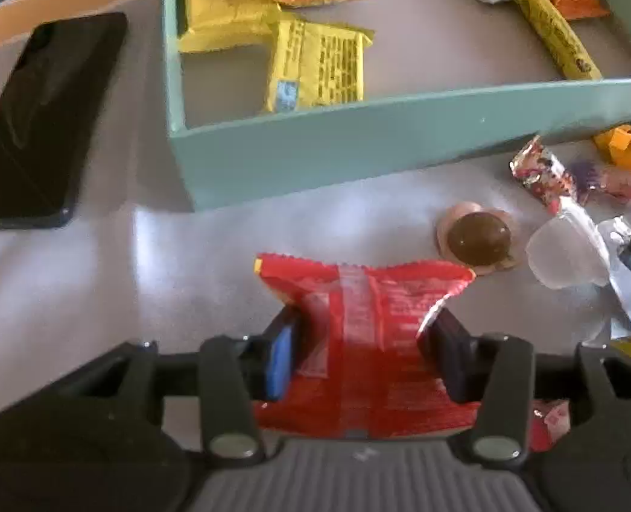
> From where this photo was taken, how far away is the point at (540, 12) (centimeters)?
Estimated at 26.8cm.
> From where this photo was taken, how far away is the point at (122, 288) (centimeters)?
Estimated at 18.9cm.
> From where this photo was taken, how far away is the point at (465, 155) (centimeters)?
Estimated at 22.6cm.
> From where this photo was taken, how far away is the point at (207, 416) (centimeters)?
Estimated at 7.3cm.
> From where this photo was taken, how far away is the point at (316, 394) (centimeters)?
Estimated at 12.9cm.
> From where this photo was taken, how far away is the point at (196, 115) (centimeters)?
Estimated at 23.0cm.
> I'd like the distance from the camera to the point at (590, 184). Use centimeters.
Close to 22.1cm.
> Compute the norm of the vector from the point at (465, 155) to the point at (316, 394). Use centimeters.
They're about 15.7cm apart.
